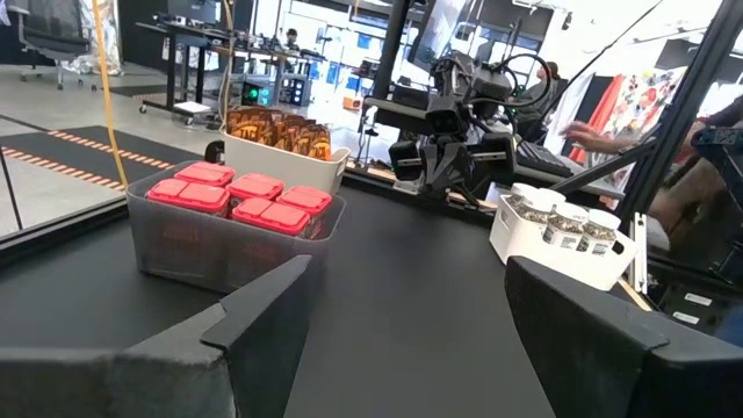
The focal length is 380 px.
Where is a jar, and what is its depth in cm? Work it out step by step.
Pixel: (563, 232)
Opposite edges: (548, 219), (582, 231)
Span in the image = √((582 - 548)² + (231 - 219)²) = 36 px
Physical span ≈ 5.3 cm
Depth = focal length · physical span / span in the image = 380 · 5.3 / 36 = 55.9 cm
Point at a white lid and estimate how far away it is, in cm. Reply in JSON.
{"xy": [601, 218], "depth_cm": 57.8}
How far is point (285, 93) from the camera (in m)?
4.96
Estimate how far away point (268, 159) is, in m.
0.60
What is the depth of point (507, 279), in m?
0.11
